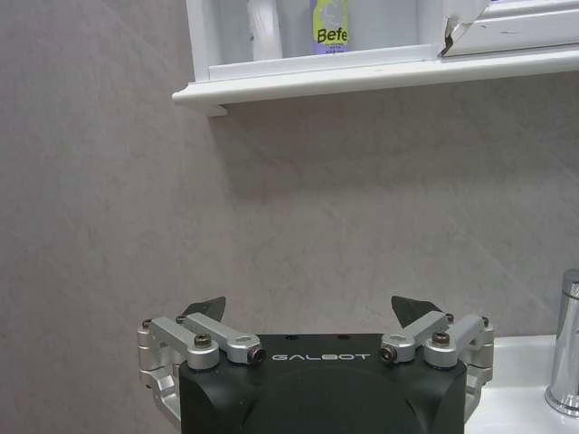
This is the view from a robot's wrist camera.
[request] Which has the larger depth value, the spot at x=17, y=352 or the spot at x=545, y=113?
[reply] the spot at x=17, y=352
[request] Give me the range from the camera to the spot at x=41, y=329. I need it in centimetres.
[reply] 59.8 cm
[request] Estimate the real-world distance between the spot at x=17, y=352 and the spot at x=545, y=113. I need it in centimetres.
[reply] 91.1 cm
[request] How far does the camera sit from the spot at x=242, y=172 in centimetres?
[reply] 53.1 cm
[request] Identify the one closer to the camera: the spot at x=130, y=250 or the spot at x=563, y=306.
[reply] the spot at x=563, y=306
